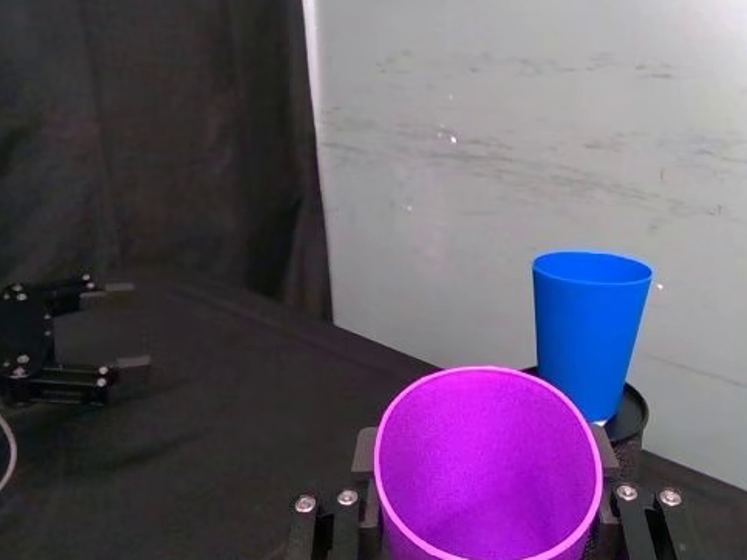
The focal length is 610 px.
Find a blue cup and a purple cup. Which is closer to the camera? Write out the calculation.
Blue cup: at (590, 293), depth ≈ 30.1 cm
Purple cup: at (487, 463), depth ≈ 16.9 cm
Compare the depths: 16.9 < 30.1
Closer: purple cup
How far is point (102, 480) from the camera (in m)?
0.42
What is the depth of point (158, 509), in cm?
39.1
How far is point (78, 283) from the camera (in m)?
0.43
